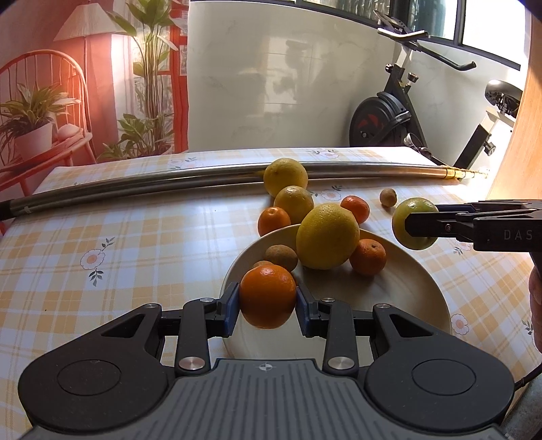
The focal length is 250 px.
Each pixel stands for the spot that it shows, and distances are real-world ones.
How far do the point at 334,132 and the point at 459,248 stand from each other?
143.2 cm

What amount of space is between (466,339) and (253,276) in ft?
0.737

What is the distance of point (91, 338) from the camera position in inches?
2.41

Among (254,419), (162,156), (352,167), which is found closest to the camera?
(254,419)

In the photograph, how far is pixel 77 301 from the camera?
7.19 inches

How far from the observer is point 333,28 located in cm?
109.0

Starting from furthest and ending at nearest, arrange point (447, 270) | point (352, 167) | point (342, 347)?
point (352, 167)
point (447, 270)
point (342, 347)

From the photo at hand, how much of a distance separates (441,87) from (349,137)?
69.1 centimetres

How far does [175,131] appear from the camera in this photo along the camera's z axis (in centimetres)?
103.7

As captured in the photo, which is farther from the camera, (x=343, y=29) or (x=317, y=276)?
(x=343, y=29)

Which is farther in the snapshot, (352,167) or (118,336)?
(352,167)

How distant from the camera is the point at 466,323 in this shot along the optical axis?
0.619ft

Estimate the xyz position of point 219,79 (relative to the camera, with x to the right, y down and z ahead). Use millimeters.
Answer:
(-251, -793, 1160)

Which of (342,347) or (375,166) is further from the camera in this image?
(375,166)

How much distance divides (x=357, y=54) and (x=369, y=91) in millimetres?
271

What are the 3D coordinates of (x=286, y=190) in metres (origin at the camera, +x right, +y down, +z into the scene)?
(0.022, -0.043, 0.278)

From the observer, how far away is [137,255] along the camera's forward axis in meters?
0.239

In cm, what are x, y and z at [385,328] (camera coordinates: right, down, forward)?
(4.0, 3.4, 7.4)

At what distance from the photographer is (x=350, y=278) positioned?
0.233 m

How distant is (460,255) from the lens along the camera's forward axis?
0.271m

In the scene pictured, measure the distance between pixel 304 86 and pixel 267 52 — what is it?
1.003ft

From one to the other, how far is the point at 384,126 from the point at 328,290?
3.927ft

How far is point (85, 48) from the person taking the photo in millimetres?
486
